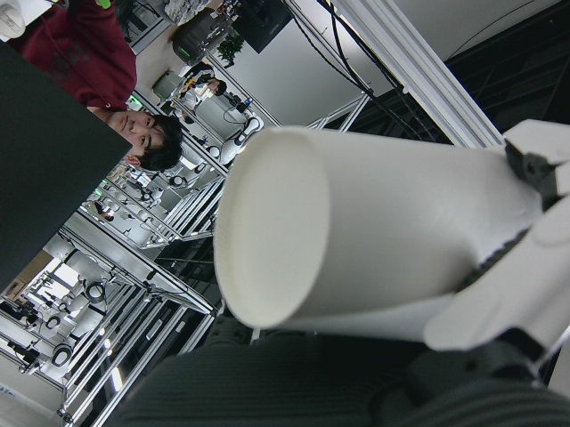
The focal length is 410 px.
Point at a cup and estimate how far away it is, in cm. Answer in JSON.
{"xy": [349, 233], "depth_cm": 9.5}
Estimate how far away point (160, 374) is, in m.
0.098
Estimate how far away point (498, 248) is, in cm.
11.0
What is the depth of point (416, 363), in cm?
8.7
